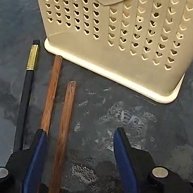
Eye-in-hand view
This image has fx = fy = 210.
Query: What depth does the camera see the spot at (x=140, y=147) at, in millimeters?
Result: 148
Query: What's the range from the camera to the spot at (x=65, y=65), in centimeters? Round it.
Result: 19
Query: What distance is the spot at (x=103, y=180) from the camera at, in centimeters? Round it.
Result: 13
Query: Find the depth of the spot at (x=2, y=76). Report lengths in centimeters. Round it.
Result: 18
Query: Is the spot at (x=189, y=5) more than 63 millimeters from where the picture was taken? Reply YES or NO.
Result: YES
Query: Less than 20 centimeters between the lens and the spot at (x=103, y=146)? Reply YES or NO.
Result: YES
